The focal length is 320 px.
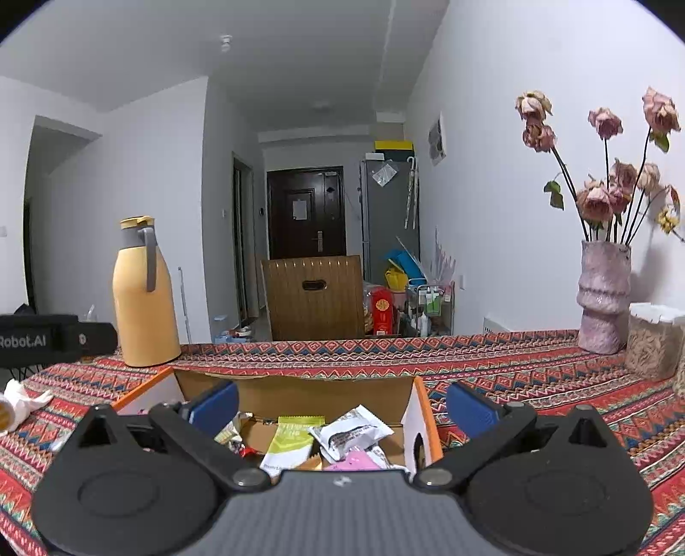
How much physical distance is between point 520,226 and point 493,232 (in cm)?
26.3

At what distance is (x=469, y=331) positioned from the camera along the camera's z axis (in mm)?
1749

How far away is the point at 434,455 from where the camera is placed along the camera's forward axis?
8.23 inches

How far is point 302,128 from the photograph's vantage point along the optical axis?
4011mm

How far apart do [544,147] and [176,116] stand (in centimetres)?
310.4

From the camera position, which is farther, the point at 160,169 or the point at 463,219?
the point at 160,169

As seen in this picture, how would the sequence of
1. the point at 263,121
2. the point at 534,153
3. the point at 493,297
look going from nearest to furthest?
the point at 534,153 < the point at 493,297 < the point at 263,121

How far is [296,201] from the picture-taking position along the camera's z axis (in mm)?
4656

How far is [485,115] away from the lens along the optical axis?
123.2cm

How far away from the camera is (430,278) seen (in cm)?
262.5

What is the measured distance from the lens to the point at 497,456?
2.48 inches

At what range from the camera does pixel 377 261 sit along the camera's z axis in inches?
119.56

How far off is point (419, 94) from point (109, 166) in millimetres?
3145

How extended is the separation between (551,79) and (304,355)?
1.131 m

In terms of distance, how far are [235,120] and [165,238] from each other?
5.549ft

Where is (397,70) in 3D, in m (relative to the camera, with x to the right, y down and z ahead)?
(0.495, -2.189, 2.295)

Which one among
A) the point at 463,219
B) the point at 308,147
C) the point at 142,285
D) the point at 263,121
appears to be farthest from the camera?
the point at 308,147

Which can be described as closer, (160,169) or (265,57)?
(265,57)

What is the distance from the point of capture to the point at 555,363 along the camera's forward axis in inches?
19.77

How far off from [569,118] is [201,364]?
1.190 meters

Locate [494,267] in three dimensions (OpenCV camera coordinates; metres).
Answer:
(0.711, -0.197, 1.381)

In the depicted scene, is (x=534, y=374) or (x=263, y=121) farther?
(x=263, y=121)

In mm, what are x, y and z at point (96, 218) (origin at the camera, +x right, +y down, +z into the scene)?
(-2580, -944, 2485)
